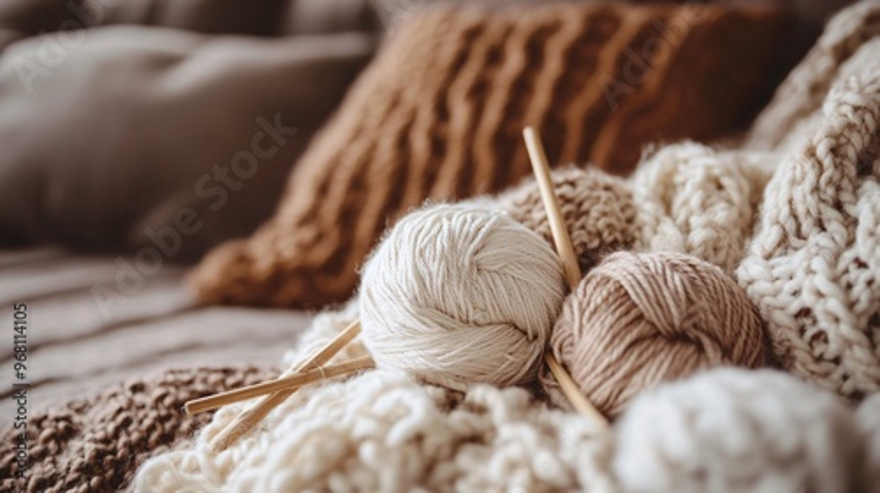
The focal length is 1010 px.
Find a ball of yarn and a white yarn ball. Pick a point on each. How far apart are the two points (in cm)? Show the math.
Ball of yarn: pixel (653, 326), depth ≈ 41.1 cm
White yarn ball: pixel (462, 298), depth ≈ 44.1 cm
Gap across the image ≈ 7.8 cm
Depth gap = 44.1 - 41.1 = 3.0 cm
Distance = √(gap across the image² + depth gap²) = √(7.8² + 3.0²) = 8.4 cm
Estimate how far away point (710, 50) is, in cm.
63.1
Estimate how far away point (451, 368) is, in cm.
44.4
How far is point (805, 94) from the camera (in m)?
0.584
